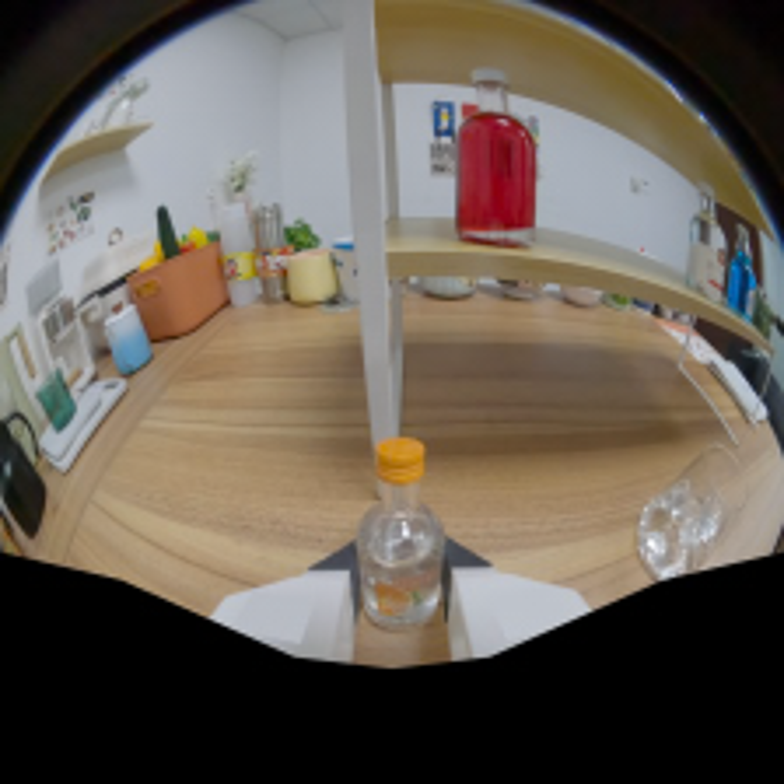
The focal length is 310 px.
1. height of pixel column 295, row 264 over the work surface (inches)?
about 3.1 in
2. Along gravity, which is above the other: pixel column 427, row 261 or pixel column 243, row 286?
pixel column 427, row 261
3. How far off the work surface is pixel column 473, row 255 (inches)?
about 6.2 in
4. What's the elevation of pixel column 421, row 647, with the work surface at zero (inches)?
about 0.0 in
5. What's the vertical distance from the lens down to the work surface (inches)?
about 7.0 in
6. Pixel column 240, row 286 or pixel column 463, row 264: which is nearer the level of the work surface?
pixel column 240, row 286
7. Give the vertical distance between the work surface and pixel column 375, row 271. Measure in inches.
about 6.0 in
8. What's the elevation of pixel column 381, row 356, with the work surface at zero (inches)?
about 4.4 in
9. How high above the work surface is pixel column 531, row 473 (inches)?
about 0.0 in
